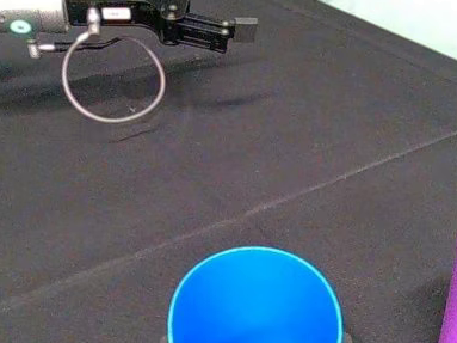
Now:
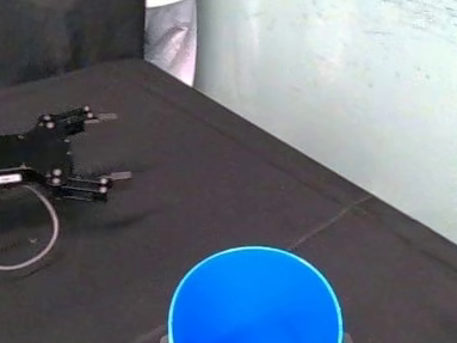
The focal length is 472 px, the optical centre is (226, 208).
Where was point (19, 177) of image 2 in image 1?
[129, 13]
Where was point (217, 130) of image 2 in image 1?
[342, 32]
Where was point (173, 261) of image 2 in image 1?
[295, 138]
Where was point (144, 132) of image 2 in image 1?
[259, 28]
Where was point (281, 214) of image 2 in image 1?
[425, 107]
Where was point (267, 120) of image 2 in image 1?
hidden
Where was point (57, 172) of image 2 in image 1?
[173, 7]
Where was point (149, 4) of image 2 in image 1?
out of view
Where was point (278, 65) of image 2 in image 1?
out of view
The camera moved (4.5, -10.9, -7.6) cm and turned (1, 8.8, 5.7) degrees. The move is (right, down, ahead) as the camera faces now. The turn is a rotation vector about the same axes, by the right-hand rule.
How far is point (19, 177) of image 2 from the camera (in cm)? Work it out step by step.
Same point in image 1: (129, 13)
Lens distortion: small
Without the rotation = (129, 13) rotated by (-1, -8.8, -5.7) degrees = (32, 28)
Shift in y = 28 - 177 = -149 px
Pixels from centre = 28 - 208 = -180 px
Depth = (focal length * move down - pixels from centre * move ahead) / shift = (472 * (-10.9) - (-180) * (-7.6)) / (-149) = (-5144.8 - 1368) / (-149) = -6512.8 / (-149) = 43.7 cm
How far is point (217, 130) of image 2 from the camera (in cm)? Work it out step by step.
Same point in image 1: (342, 32)
Lens distortion: small
Without the rotation = (342, 32) rotated by (-1, -8.8, -5.7) degrees = (250, 38)
Shift in y = 38 - 130 = -92 px
Pixels from centre = 38 - 208 = -170 px
Depth = (focal length * move down - pixels from centre * move ahead) / shift = (472 * (-10.9) - (-170) * (-7.6)) / (-92) = (-5144.8 - 1292) / (-92) = -6436.8 / (-92) = 70.0 cm
